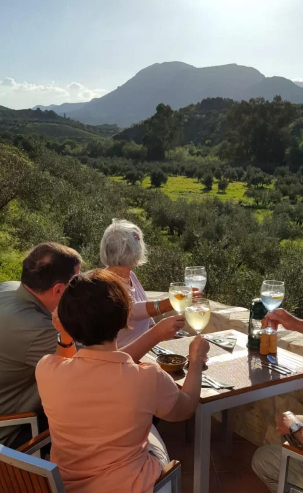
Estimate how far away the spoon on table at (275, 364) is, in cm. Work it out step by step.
Edges: (267, 355), (289, 373)
True size across the view ≈ 13.1 cm
Size in pixels = √((289 - 267)² + (373 - 355)²) = 28 px
Focal length ≈ 440 px
Depth = focal length · true size / size in pixels = 440 · 13.1 / 28 = 205.9 cm
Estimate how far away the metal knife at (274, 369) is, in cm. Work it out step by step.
Edges: (258, 362), (290, 374)
True size across the view ≈ 14.9 cm
Size in pixels = √((290 - 258)² + (374 - 362)²) = 34 px
Depth = focal length · true size / size in pixels = 440 · 14.9 / 34 = 192.8 cm
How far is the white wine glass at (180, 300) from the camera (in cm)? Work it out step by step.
Edges: (180, 282), (180, 314)
True size across the view ≈ 13.7 cm
Size in pixels = 314 - 282 = 32 px
Depth = focal length · true size / size in pixels = 440 · 13.7 / 32 = 188.4 cm
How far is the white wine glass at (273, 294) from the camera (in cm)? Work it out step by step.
Edges: (270, 280), (270, 312)
True size across the view ≈ 14.1 cm
Size in pixels = 312 - 280 = 32 px
Depth = focal length · true size / size in pixels = 440 · 14.1 / 32 = 193.9 cm
